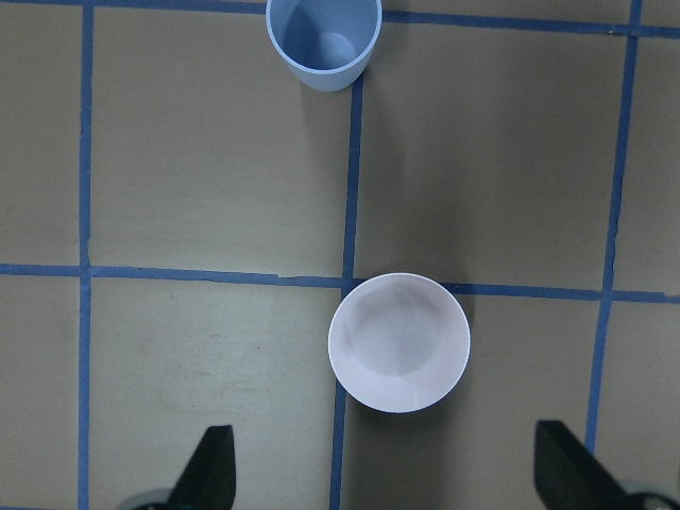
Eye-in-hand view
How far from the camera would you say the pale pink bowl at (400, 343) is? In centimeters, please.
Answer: 45.4 centimeters.
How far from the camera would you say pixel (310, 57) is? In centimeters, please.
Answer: 43.4 centimeters.
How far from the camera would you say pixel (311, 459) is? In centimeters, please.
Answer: 46.7 centimeters.
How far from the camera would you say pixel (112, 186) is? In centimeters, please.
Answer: 44.1 centimeters.
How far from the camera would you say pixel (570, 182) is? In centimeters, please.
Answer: 44.5 centimeters.
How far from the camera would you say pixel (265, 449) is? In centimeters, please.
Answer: 46.5 centimeters.
